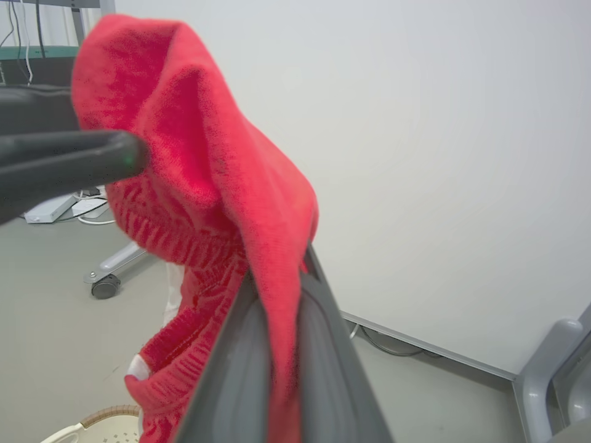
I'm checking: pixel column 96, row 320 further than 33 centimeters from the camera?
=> yes
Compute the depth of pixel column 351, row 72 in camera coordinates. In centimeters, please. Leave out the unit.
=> 47.1
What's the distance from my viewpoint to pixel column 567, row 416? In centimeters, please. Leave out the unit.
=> 52.6
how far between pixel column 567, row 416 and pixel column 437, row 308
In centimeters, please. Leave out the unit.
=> 29.4
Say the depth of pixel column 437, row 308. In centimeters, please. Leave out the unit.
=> 58.9
